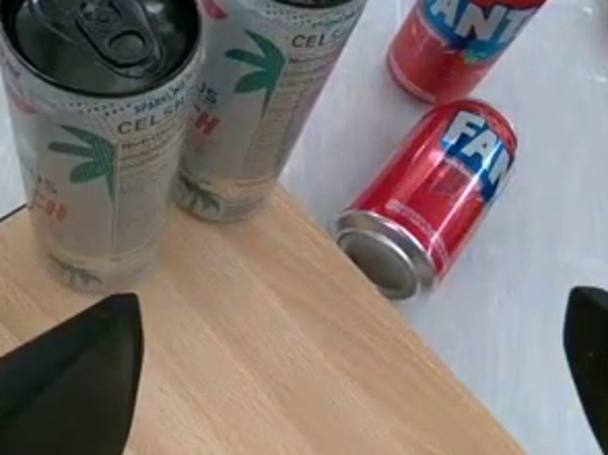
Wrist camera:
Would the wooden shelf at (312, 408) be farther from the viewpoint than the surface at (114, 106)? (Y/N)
Y
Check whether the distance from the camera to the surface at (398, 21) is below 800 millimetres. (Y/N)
Y
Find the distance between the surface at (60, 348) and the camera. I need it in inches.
About 3.3 inches
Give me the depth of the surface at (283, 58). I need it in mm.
About 223 millimetres
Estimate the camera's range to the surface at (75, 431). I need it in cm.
About 8.1 centimetres
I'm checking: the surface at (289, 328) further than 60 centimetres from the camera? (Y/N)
N
